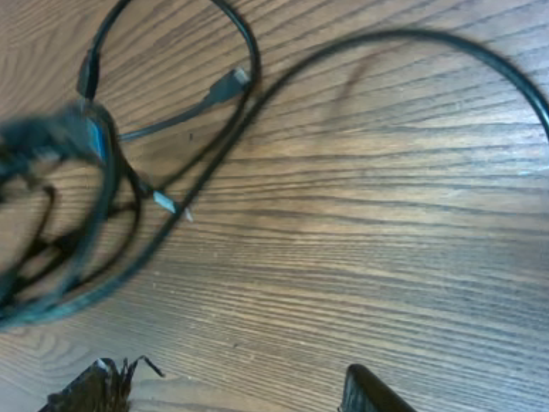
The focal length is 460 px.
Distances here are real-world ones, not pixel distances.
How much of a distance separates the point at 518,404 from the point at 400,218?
0.310 ft

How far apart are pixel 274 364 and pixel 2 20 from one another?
411 mm

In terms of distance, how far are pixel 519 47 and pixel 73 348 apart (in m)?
0.427

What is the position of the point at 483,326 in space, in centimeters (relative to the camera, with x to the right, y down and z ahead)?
(9.2, 5.3, 20.9)

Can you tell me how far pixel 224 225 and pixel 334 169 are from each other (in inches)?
3.37

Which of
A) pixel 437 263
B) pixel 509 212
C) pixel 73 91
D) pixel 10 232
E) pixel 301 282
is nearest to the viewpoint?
pixel 509 212

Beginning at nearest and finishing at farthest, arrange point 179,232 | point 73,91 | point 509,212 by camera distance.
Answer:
point 509,212 < point 179,232 < point 73,91

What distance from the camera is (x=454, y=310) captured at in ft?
0.709

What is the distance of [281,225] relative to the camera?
0.876 ft

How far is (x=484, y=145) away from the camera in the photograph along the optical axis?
0.658 ft

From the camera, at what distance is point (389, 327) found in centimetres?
23.6

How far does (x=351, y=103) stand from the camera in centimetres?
23.3

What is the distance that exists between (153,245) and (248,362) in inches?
4.37

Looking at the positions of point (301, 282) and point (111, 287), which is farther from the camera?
point (111, 287)

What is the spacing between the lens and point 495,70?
19.4cm

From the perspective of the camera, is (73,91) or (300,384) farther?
(73,91)

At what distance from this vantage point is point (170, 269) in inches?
12.95

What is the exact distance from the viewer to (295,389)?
0.905 ft

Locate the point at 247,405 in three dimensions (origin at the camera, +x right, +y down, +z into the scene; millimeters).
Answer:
(-18, 132, 301)

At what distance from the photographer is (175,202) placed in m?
0.316

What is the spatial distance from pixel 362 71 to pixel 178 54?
13.0cm

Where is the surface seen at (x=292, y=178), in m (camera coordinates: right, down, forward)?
(0.010, -0.015, 0.258)

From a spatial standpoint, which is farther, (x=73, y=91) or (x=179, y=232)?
(x=73, y=91)
